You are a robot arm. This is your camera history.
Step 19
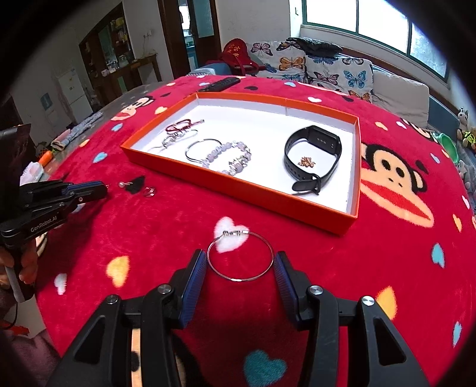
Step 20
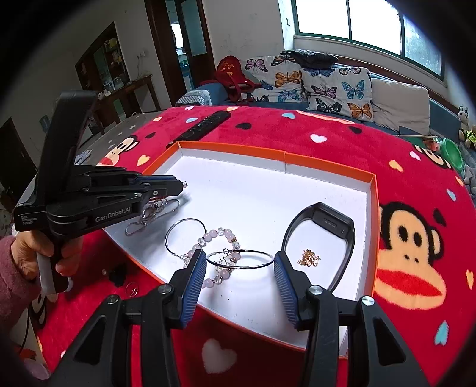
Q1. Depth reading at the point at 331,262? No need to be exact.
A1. about 14 cm

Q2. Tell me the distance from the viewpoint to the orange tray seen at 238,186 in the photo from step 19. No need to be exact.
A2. about 15 cm

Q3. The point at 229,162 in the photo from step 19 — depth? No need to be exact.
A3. about 20 cm

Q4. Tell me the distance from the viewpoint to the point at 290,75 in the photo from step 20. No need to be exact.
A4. about 121 cm

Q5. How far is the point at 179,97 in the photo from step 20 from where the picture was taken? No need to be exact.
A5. about 227 cm

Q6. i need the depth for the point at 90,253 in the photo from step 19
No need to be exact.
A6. about 15 cm

